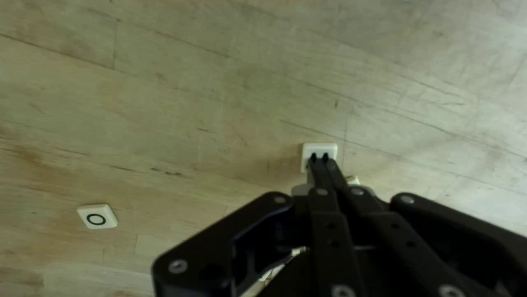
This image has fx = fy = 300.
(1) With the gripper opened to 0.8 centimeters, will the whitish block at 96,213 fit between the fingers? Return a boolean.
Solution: false
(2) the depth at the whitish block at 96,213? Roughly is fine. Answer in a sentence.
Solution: The whitish block at 96,213 sits about 19 centimeters away.
